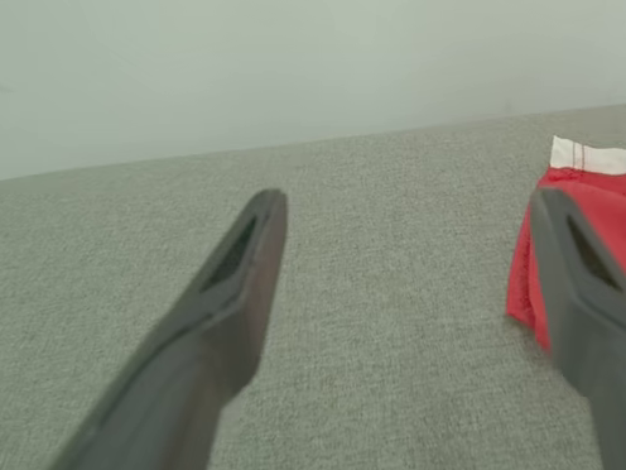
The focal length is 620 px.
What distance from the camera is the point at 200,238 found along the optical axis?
324 mm

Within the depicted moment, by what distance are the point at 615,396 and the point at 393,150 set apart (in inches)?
12.48

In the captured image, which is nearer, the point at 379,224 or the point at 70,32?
the point at 379,224

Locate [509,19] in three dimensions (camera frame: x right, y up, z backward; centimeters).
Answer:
(15.9, 17.5, -48.9)

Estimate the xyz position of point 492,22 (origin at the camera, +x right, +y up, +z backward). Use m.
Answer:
(0.145, 0.173, -0.490)

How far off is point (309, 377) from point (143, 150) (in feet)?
1.146

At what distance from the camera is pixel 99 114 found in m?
0.519

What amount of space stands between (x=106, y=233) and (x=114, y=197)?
0.041m

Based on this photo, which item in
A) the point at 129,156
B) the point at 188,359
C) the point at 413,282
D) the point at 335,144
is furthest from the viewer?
the point at 129,156

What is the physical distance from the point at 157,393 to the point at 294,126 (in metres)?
0.470

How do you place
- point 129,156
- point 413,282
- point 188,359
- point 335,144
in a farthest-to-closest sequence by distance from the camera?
1. point 129,156
2. point 335,144
3. point 413,282
4. point 188,359

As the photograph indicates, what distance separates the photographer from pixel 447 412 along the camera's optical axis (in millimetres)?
218

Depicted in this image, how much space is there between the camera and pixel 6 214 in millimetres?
386

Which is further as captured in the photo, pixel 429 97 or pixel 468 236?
pixel 429 97

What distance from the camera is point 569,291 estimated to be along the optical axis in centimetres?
8.4

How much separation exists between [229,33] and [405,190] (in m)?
0.231

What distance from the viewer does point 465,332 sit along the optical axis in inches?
9.60

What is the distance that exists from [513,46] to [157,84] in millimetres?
290

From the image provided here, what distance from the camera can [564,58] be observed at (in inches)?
19.98

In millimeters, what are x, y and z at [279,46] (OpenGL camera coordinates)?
(-27, 149, -496)

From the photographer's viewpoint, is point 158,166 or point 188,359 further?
point 158,166

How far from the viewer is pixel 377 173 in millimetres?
356

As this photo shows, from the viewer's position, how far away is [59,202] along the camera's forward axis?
15.32 inches
